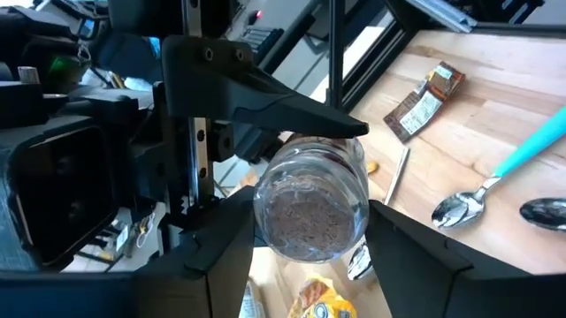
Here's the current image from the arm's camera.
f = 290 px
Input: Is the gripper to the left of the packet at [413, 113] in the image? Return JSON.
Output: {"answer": true}
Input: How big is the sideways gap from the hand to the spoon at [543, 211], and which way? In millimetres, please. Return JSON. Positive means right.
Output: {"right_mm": 220}
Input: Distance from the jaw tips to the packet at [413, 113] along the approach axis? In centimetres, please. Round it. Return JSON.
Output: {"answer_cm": 35}
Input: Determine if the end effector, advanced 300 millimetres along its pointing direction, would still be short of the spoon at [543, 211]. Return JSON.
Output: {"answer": false}
